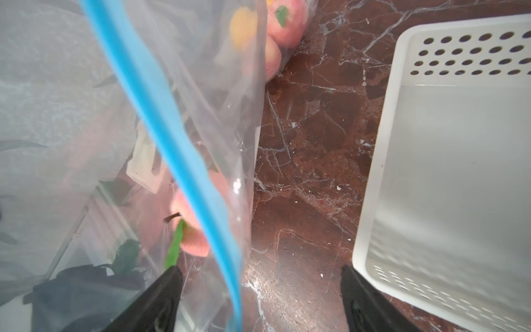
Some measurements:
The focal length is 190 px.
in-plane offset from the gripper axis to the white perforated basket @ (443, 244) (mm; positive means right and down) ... 208, 80
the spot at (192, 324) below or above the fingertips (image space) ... below
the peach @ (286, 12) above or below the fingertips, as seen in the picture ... above
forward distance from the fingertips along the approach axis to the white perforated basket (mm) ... 92
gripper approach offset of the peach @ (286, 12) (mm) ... 311
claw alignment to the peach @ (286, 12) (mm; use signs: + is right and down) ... 41, -163
